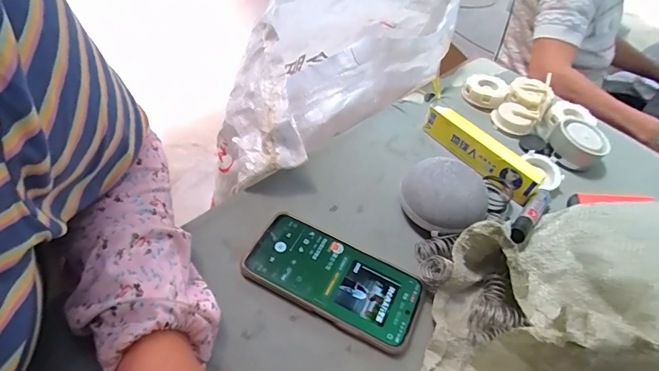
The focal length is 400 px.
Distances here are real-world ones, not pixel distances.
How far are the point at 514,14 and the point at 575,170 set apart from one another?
2.109 feet

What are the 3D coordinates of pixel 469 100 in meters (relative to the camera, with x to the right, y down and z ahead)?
(0.212, -0.128, 0.611)

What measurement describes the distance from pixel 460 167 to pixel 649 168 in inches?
12.63

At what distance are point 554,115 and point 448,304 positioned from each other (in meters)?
0.36

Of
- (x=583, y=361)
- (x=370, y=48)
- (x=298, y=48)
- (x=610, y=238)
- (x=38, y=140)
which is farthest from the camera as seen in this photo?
(x=298, y=48)

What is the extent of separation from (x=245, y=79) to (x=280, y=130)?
10.0 centimetres

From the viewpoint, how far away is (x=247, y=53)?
19.22 inches

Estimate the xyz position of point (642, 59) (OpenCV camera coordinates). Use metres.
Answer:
(0.949, -0.382, 1.226)

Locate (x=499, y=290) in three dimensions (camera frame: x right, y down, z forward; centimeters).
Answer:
(16.4, 10.1, 38.9)

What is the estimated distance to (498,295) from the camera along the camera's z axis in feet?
1.27

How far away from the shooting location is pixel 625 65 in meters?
1.24

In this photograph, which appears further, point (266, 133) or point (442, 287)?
point (266, 133)

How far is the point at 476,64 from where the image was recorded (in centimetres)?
68.1

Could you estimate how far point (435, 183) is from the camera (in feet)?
1.41

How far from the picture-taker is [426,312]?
0.39 meters

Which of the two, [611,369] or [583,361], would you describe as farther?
[611,369]

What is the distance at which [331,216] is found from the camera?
44.6cm

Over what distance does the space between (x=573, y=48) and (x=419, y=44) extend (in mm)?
513

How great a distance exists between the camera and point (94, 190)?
1.051 ft

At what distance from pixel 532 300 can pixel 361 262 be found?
16.0cm

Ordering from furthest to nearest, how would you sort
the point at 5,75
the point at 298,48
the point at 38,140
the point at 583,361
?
the point at 298,48
the point at 583,361
the point at 38,140
the point at 5,75

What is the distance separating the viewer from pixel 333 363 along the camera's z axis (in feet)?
1.11

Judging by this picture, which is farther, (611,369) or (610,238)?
(610,238)
